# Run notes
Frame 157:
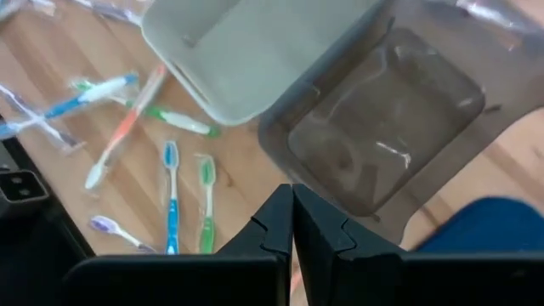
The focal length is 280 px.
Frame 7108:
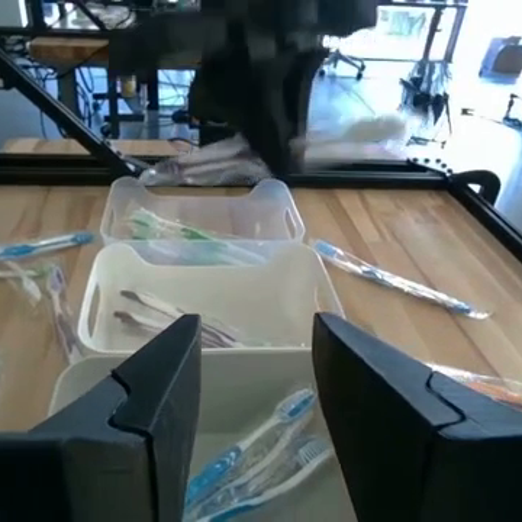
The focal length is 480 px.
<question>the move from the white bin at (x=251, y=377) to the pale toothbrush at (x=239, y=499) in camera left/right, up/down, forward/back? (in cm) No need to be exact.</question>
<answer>1 cm to the left; 7 cm down; 4 cm back</answer>
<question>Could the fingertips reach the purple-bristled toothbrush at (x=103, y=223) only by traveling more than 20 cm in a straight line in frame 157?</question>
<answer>yes</answer>
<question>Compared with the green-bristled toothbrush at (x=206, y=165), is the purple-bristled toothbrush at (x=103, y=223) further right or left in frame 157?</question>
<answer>left</answer>
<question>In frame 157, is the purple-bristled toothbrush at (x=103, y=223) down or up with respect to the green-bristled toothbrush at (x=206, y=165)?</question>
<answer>down</answer>
